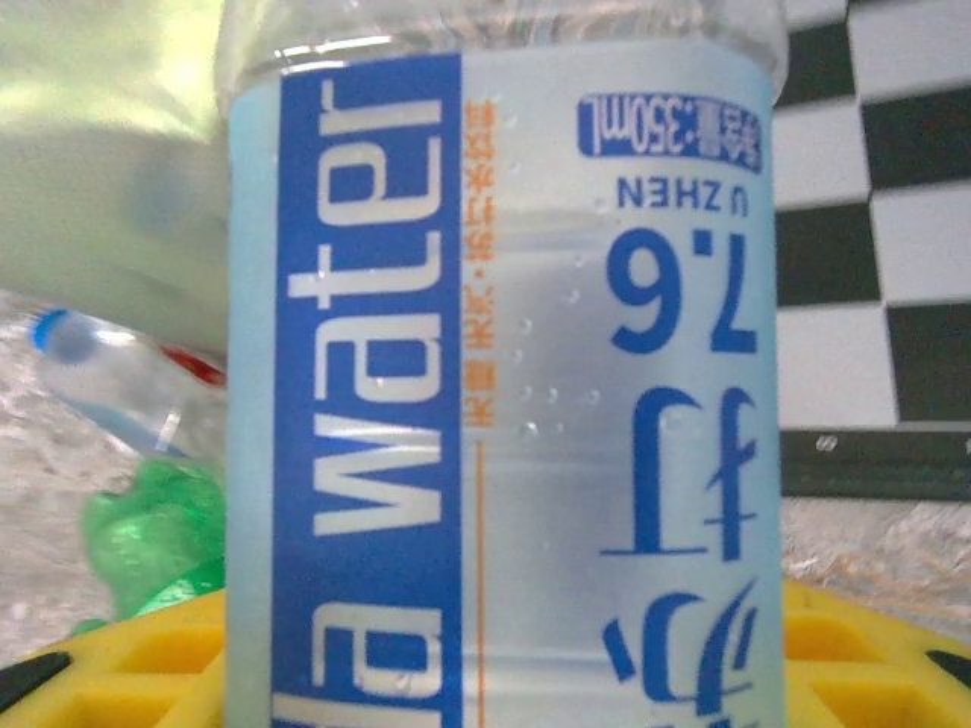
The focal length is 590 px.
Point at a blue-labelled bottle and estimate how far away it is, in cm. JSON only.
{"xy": [504, 423], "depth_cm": 5.2}
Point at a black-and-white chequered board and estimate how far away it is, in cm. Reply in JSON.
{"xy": [874, 105], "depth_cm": 20.9}
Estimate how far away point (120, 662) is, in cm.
6.2
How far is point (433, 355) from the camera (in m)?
0.053
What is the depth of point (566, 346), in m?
0.053
